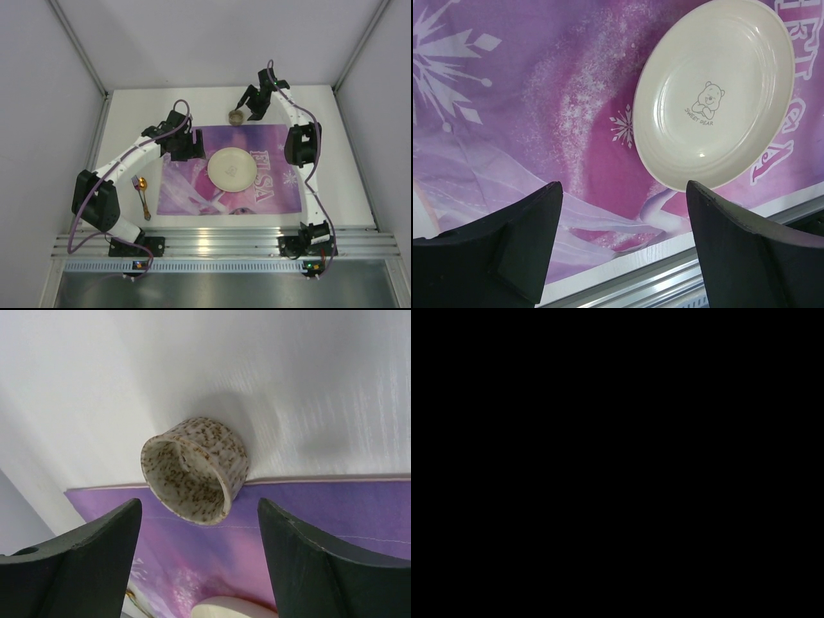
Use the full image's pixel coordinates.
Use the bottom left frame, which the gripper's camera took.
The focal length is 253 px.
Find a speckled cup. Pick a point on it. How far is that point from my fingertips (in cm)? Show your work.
Where the fingertips would meet: at (199, 500), depth ≈ 14.9 cm
Speckled cup: at (196, 470), depth ≈ 19.7 cm
Ahead = object depth − fingertip depth = 19.7 − 14.9 = 4.8 cm
Right of the fingertips ≈ -0.4 cm
Down from the fingertips ≈ -1.7 cm
Distance = √(ahead² + right² + down²) = √(4.8² + (-0.4)² + (-1.7)²) = 5.1 cm
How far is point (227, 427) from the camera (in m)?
0.170
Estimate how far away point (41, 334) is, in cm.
21.9
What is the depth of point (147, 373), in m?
0.180
